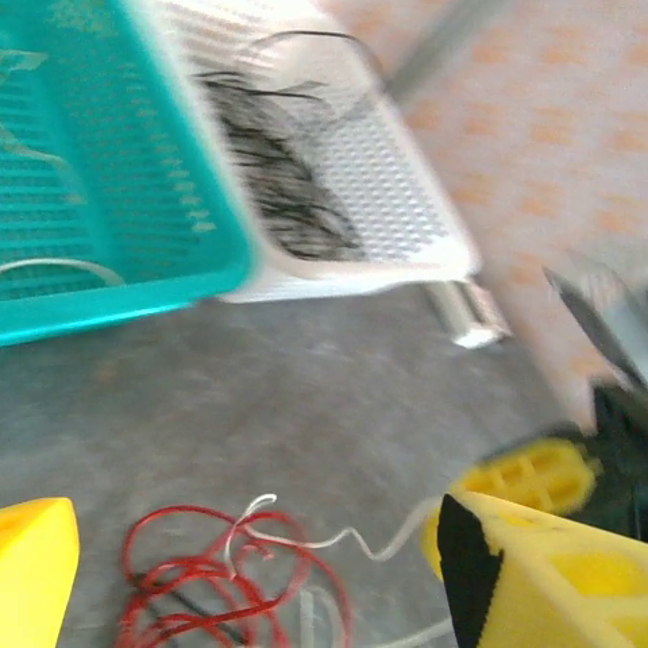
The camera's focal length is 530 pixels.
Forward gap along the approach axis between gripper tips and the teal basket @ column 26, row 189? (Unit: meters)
~0.307 m
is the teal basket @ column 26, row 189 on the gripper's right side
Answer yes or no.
No
